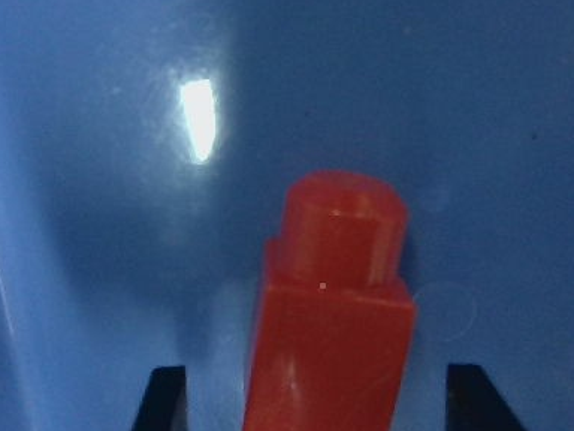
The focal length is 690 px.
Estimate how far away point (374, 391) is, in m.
0.144
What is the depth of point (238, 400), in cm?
18.0
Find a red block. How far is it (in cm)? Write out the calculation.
Pixel: (338, 310)
Edge pixels: (259, 309), (411, 329)
Size in pixels = sqrt((411 - 259)^2 + (329 - 309)^2) = 153 px
Actual size ≈ 3.1 cm
Distance from the camera = focal length * actual size / size in pixels = 690 * 3.1 / 153 = 14.0 cm
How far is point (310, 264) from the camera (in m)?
0.145
